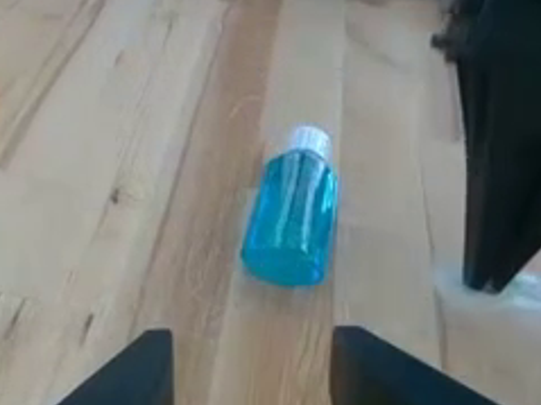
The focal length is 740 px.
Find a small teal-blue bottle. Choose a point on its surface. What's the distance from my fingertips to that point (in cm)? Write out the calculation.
Where the fingertips would meet: pixel (260, 356), depth ~ 11.0 cm
Small teal-blue bottle: pixel (295, 207), depth ~ 31.7 cm
Ahead = object depth - fingertip depth = 31.7 - 11.0 = 20.7 cm
Right of the fingertips ~ 3.4 cm
Down from the fingertips ~ -2.8 cm
Straight-line distance = sqrt(ahead**2 + right**2 + down**2) = sqrt(20.7**2 + 3.4**2 + (-2.8)**2) = 21.2 cm
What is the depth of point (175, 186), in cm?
34.4
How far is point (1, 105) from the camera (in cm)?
37.1
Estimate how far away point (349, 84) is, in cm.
43.7
